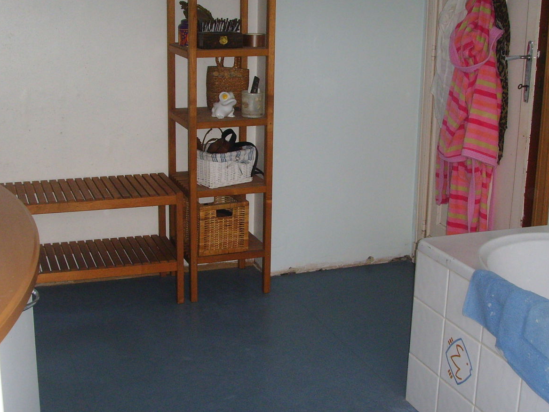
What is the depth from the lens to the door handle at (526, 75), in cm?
335.8
